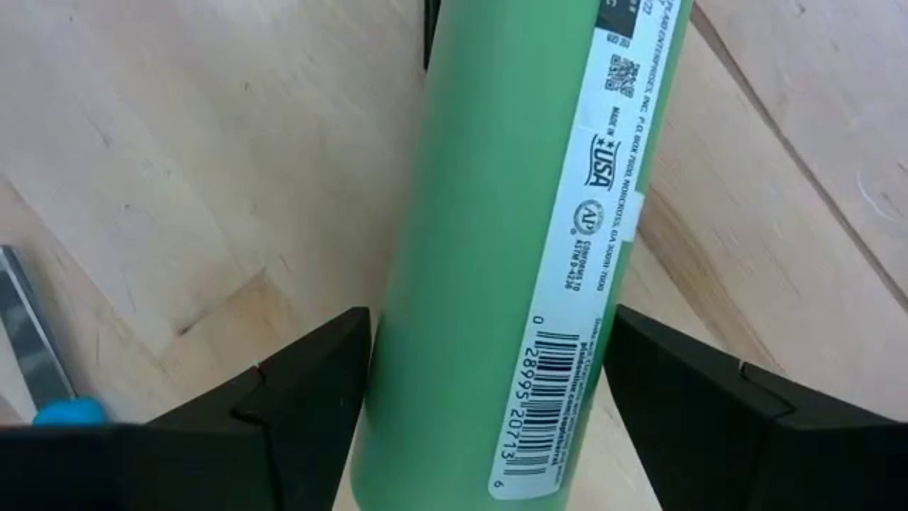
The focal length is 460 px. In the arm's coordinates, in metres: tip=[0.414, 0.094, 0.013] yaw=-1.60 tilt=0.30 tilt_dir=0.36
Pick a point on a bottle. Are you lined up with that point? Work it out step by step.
Bottle: at (495, 213)
Where the gripper would land: (497, 329)
Error right in the image ≈ -0.001 m
Error up in the image ≈ 0.027 m
Image right, in the arm's axes = (cos(yaw), sin(yaw)) = (cos(-1.60), sin(-1.60)) = (-0.029, -1.000)
Image up, in the arm's axes = (-sin(yaw), cos(yaw)) = (1.000, -0.029)
Move = error right × image right + error up × image up = -0.001 × (-0.029, -1.000) + 0.027 × (1.000, -0.029) = (0.027, 0.000) m
Target = tip + move = (0.414, 0.094) + (0.027, 0.000) = (0.441, 0.094) m
Distance to move = √(0.027² + 0.000²) = 0.027 m
Lined up (within 0.02 m)? 0.027 ≥ 0.02, so no
